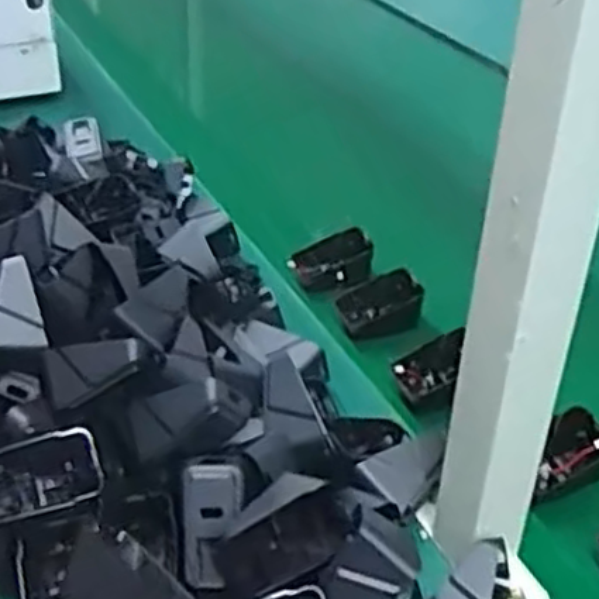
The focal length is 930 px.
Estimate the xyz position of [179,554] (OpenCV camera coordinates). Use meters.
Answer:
(-0.067, 0.142, 0.522)

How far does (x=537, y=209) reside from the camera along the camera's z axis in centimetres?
43.7

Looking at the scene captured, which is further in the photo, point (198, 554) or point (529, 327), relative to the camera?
point (198, 554)

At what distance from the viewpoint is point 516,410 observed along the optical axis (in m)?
0.503

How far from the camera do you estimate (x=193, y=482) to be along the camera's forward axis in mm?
528

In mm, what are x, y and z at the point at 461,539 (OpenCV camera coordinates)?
(95, 141, 551)

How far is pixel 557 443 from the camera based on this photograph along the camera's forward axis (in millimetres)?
663

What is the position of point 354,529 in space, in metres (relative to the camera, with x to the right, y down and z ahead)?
(0.030, 0.126, 0.513)

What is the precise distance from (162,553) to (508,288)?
243 millimetres

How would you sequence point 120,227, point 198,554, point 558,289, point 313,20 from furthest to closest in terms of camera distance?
1. point 313,20
2. point 120,227
3. point 198,554
4. point 558,289

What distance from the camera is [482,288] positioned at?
476 mm

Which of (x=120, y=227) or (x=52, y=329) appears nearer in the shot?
(x=52, y=329)

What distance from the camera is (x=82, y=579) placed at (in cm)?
48.0

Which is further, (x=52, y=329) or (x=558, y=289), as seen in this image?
(x=52, y=329)

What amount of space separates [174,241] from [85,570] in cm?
30.9

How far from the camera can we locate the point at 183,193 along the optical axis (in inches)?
35.30

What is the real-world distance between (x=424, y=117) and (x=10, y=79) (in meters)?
1.864

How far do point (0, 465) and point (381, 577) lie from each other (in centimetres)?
22.5

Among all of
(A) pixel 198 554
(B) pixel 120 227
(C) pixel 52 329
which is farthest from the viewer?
(B) pixel 120 227

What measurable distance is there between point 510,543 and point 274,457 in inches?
5.90

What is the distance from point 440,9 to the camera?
1.950 meters

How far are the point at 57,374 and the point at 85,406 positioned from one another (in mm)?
27

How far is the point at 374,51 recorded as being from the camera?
2.641 metres
